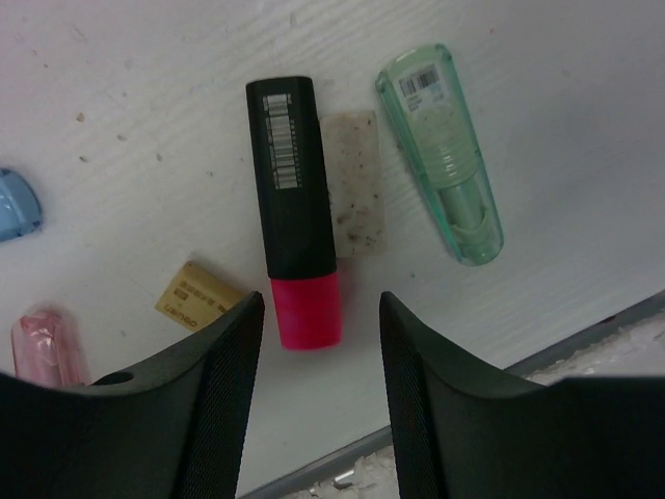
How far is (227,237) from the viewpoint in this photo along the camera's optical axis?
166 millimetres

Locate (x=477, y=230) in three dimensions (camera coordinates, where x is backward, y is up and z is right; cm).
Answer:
(-15.6, 0.9, 5.3)

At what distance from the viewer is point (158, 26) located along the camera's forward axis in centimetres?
14.2

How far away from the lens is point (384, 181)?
16.0 centimetres

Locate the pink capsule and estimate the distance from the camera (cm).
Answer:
[45,348], 17.0 cm

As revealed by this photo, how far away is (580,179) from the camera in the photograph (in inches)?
6.29

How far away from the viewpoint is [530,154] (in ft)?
0.515

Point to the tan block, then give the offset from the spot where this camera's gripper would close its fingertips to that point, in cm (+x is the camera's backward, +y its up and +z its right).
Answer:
(195, 297), offset (-1.4, 0.6, -4.9)

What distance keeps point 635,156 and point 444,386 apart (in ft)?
0.484

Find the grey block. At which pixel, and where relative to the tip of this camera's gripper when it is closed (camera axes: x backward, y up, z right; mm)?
(348, 184), offset (-4, 50, 12)

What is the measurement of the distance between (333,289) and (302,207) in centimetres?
3.5

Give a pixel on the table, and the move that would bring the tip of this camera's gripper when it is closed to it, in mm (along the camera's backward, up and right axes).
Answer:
[582,125], offset (-5, 73, 101)

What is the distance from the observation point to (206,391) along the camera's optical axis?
3.26 inches

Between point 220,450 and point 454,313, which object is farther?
point 454,313

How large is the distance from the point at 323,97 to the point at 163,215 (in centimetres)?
7.9

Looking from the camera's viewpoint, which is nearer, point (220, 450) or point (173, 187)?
point (220, 450)

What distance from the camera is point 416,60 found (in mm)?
137

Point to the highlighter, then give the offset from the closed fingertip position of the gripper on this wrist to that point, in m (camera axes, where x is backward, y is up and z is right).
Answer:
[293,199], offset (0.000, 0.044, -0.008)

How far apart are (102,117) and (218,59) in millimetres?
50

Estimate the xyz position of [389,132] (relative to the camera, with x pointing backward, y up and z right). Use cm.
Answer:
(-15.3, 4.5, 1.9)

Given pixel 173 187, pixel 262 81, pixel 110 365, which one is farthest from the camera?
pixel 110 365

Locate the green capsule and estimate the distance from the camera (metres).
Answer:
[442,151], 0.145 metres

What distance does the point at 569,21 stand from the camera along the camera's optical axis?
14.3 cm
